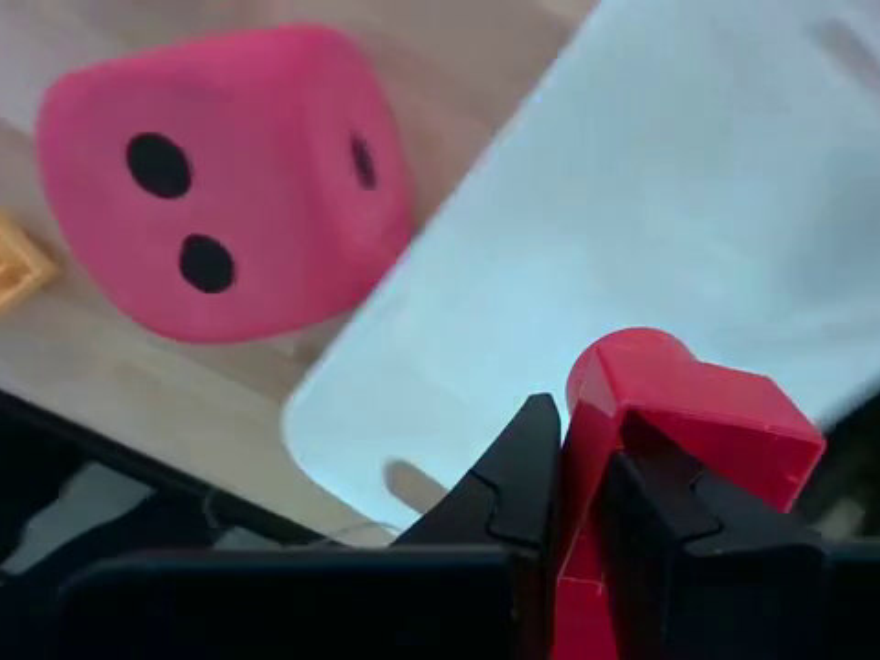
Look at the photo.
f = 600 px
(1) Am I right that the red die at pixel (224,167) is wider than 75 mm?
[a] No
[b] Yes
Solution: [b]
